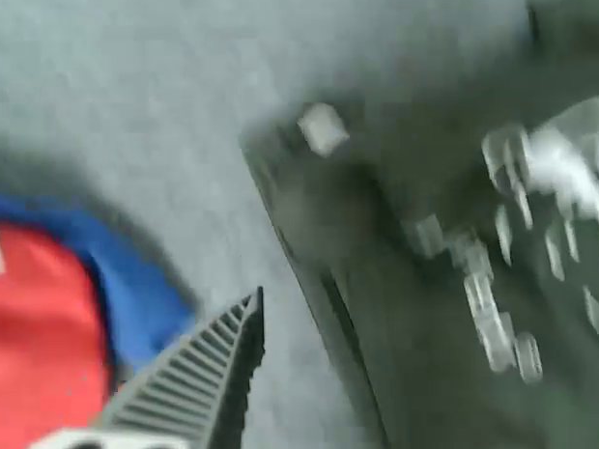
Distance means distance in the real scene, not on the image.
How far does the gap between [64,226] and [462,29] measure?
8.32 inches

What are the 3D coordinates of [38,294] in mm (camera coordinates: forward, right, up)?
(191, -114, -31)

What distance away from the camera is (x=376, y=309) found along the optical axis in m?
0.233

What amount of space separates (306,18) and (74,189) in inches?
5.65

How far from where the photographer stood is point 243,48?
21.4 cm

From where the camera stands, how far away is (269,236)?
0.740 ft

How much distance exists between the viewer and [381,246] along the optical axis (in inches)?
9.00

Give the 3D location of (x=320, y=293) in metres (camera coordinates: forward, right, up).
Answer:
(0.231, 0.011, -0.036)

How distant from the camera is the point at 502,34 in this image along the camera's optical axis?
0.214m

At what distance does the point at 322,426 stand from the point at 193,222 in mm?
131

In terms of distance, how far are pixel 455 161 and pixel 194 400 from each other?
0.175 meters

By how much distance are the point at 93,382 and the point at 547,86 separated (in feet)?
0.848

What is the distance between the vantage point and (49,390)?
198 millimetres

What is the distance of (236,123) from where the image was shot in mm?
219

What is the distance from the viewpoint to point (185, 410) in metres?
0.082

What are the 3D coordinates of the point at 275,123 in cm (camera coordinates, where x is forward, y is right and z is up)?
(21.9, -1.2, 5.1)

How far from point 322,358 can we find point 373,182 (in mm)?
98

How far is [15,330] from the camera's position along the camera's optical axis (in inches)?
7.46
